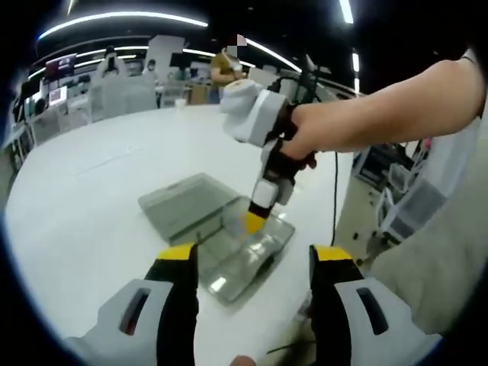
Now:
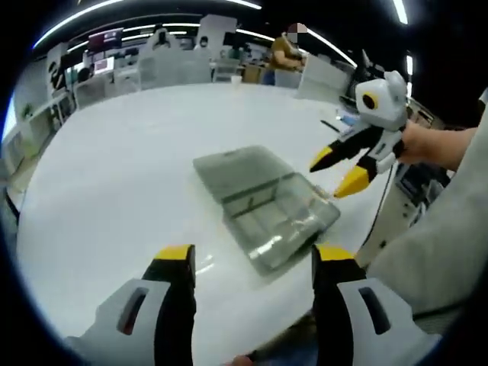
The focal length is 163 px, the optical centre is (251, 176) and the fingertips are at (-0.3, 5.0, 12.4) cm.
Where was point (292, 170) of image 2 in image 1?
[236, 194]
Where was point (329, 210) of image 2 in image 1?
[282, 228]
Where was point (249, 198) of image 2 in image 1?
[196, 232]
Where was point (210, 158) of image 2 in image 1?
[155, 195]
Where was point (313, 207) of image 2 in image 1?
[266, 227]
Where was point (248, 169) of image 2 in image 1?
[192, 201]
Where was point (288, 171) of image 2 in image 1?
[233, 197]
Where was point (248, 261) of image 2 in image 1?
[208, 294]
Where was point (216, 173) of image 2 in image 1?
[161, 210]
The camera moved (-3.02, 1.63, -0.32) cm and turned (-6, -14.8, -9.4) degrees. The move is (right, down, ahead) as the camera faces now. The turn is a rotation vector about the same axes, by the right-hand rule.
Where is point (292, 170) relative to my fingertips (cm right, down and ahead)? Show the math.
Same point in image 1: (236, 194)
Lens distortion: too large to triangulate
Depth by eye ≈ 31.4 cm
Right of the camera ≈ 8.1 cm
Down from the camera ≈ -1.2 cm
Offset = (right, down, depth) − fingertips = (8.1, -1.2, 31.4) − (-0.3, 5.0, 12.4) = (8.4, -6.2, 19.0) cm
Between the fingers? no
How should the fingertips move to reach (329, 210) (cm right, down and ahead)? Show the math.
Same point in image 1: (282, 228)
Lens distortion: too large to triangulate
Depth by eye ≈ 25.6 cm
Right of the camera ≈ 13.6 cm
Down from the camera ≈ 6.0 cm
Offset = (right, down, depth) − fingertips = (13.6, 6.0, 25.6) − (-0.3, 5.0, 12.4) = (13.9, 1.0, 13.2) cm
Between the fingers? no
